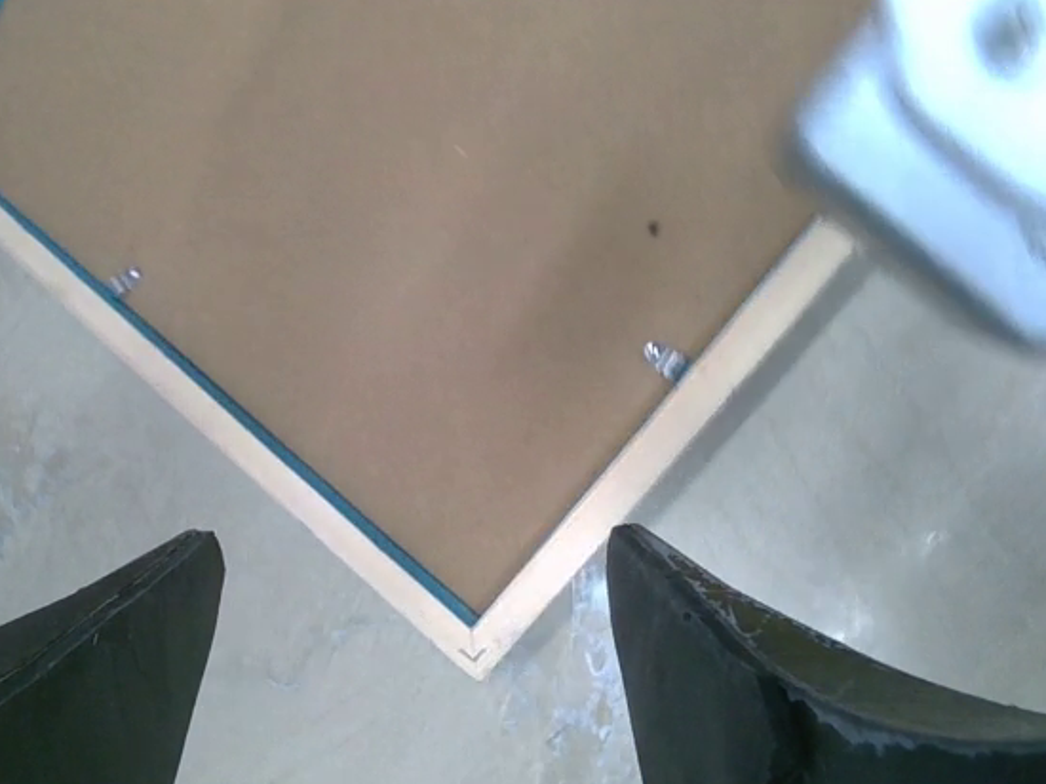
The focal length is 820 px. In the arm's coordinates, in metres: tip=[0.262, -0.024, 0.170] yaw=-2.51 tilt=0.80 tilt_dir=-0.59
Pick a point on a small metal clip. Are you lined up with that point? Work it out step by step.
Small metal clip: at (666, 358)
Going straight down, the gripper lands at: (575, 441)
Offset right in the image ≈ 0.032 m
Offset up in the image ≈ 0.031 m
Image right, in the arm's axes = (cos(yaw), sin(yaw)) = (cos(-2.51), sin(-2.51)) = (-0.807, -0.590)
Image up, in the arm's axes = (-sin(yaw), cos(yaw)) = (0.590, -0.807)
Move = offset right × image right + offset up × image up = 0.032 × (-0.807, -0.590) + 0.031 × (0.590, -0.807) = (-0.008, -0.044) m
Target = tip + move = (0.262, -0.024) + (-0.008, -0.044) = (0.254, -0.068) m
Length of the move = √((-0.008)² + (-0.044)²) = 0.045 m
Lined up (within 0.02 m)? 0.045 ≥ 0.02, so no
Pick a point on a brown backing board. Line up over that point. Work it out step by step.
Brown backing board: at (381, 139)
Going straight down, the gripper lands at: (575, 441)
Offset right in the image ≈ -0.074 m
Offset up in the image ≈ 0.110 m
Image right, in the arm's axes = (cos(yaw), sin(yaw)) = (cos(-2.51), sin(-2.51)) = (-0.807, -0.590)
Image up, in the arm's axes = (-sin(yaw), cos(yaw)) = (0.590, -0.807)
Move = offset right × image right + offset up × image up = -0.074 × (-0.807, -0.590) + 0.110 × (0.590, -0.807) = (0.125, -0.045) m
Target = tip + move = (0.262, -0.024) + (0.125, -0.045) = (0.387, -0.069) m
Length of the move = √(0.125² + (-0.045)²) = 0.133 m
Lined up already (within 0.02 m)? 0.133 ≥ 0.02, so no
